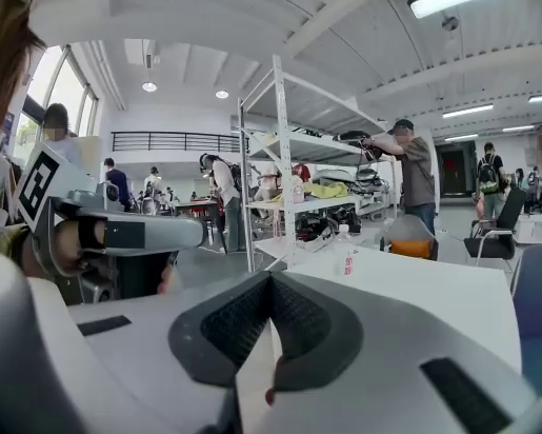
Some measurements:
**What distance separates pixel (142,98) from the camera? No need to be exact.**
448 cm

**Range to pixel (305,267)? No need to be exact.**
73 cm

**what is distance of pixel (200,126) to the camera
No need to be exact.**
601 cm

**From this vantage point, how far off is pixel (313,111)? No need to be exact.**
129 cm

